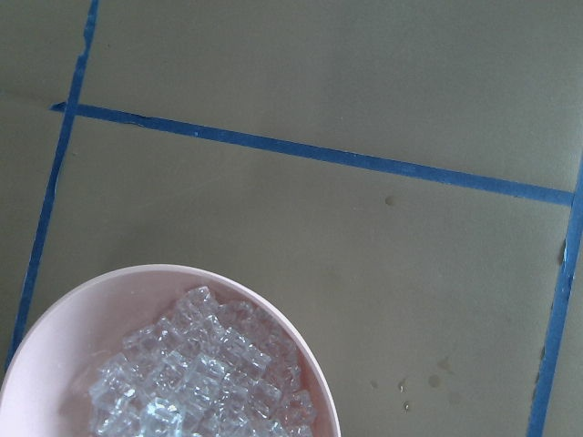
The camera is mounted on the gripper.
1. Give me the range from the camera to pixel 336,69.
Its depth is about 32.7 cm.
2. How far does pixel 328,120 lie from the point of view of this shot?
It's 32.5 cm away.
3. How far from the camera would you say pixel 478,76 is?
Somewhere near 31.1 cm.
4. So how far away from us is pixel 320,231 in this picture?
I'd estimate 32.2 cm.
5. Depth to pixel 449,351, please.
30.4 cm from the camera.
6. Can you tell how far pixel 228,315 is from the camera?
Looks like 29.2 cm.
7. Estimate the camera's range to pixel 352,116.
The camera is 32.3 cm from pixel 352,116.
